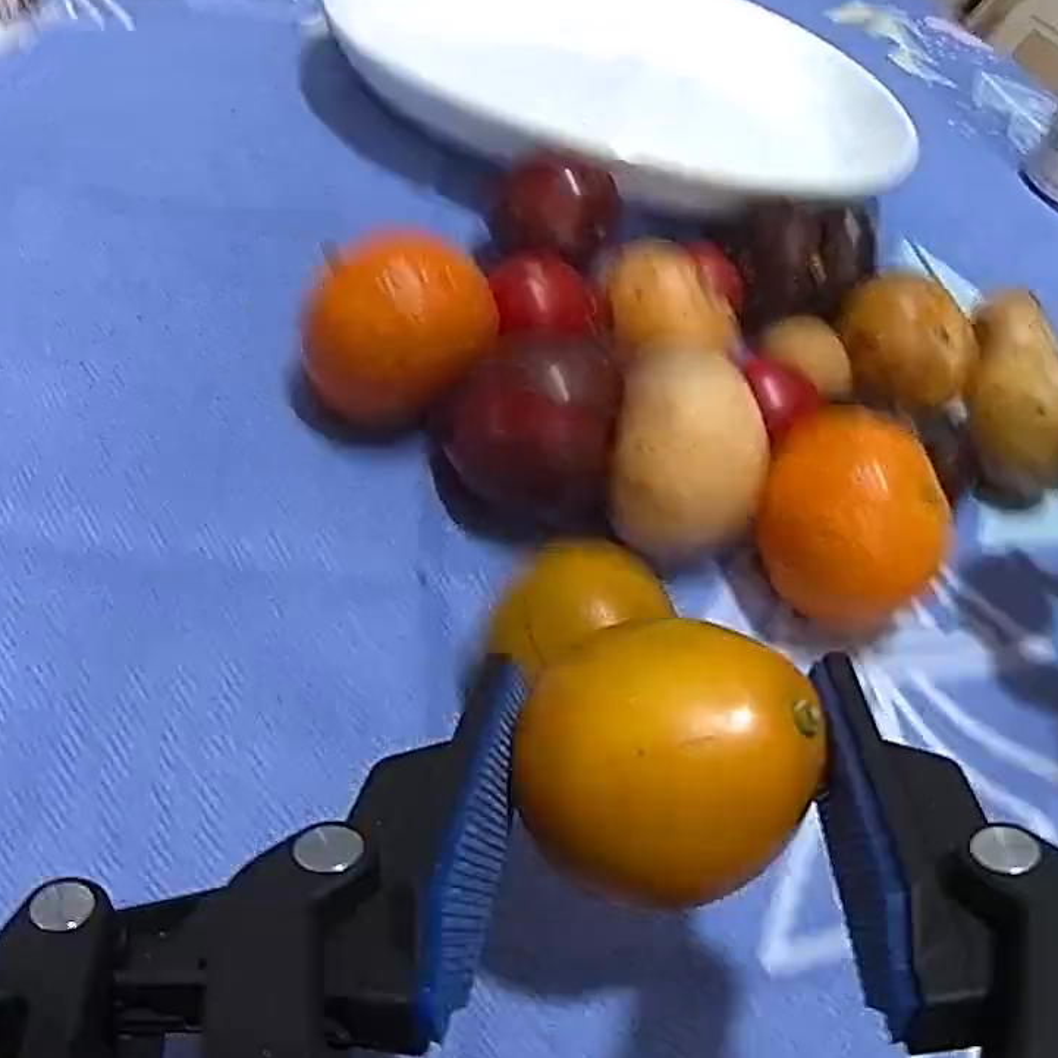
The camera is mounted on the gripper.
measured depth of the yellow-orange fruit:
10 cm.
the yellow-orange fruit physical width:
4 cm.
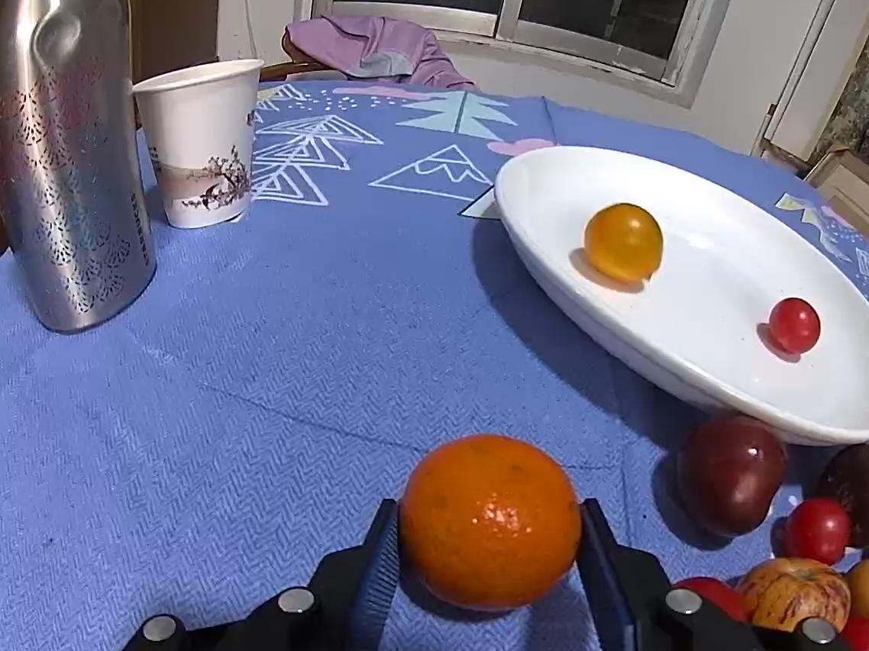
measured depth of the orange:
10 cm.
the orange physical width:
4 cm.
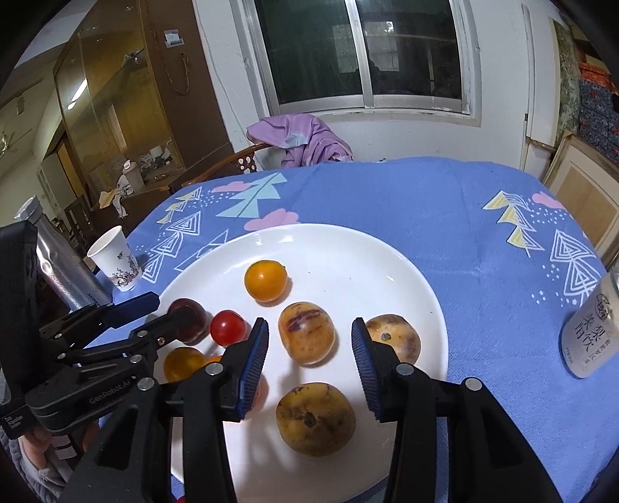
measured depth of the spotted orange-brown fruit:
15 cm.
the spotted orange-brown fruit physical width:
4 cm.
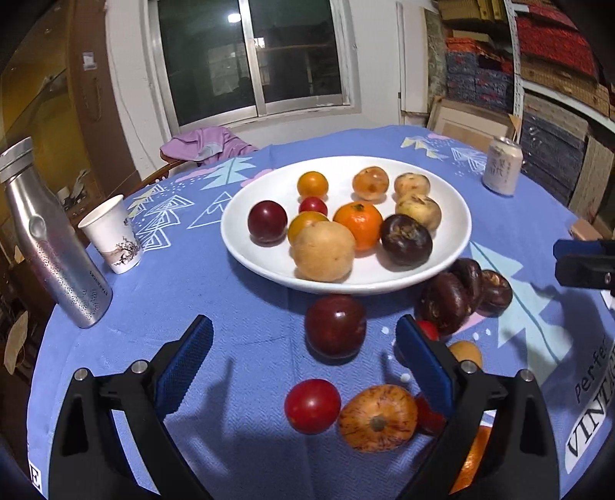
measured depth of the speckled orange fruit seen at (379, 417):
9 cm.
